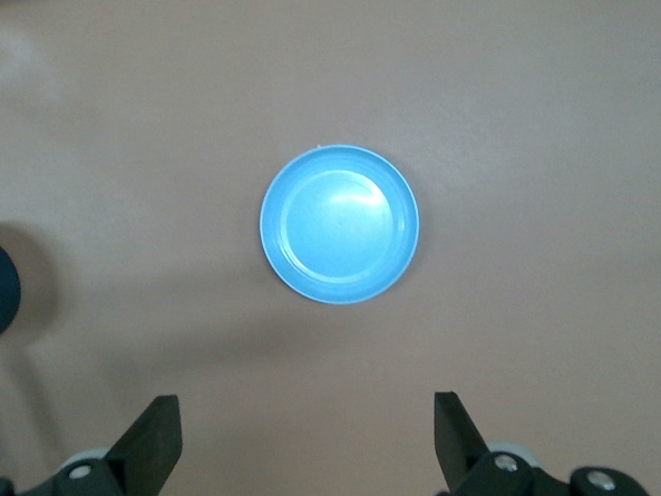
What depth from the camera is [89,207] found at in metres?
0.568

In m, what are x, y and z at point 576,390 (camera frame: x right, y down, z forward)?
(0.327, 0.190, 0.566)

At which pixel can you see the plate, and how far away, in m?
(340, 221), 0.551 m

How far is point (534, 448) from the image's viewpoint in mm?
576

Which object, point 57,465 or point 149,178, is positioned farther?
point 57,465

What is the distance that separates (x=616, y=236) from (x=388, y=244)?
296mm

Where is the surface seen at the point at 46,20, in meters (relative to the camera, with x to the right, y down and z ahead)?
(-0.362, -0.290, 0.546)

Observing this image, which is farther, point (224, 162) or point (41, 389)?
point (41, 389)

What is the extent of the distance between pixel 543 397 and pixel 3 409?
73.6 cm

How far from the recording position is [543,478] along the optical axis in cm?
10.3

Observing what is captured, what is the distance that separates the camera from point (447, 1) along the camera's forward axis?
52.8cm

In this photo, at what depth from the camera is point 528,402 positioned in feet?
1.871

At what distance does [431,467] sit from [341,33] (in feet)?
1.913

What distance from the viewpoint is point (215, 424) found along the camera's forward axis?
0.590m

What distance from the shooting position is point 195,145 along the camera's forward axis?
0.555 meters

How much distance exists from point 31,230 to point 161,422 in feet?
1.851

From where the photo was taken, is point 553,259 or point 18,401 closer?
point 553,259

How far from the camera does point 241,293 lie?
0.572 metres
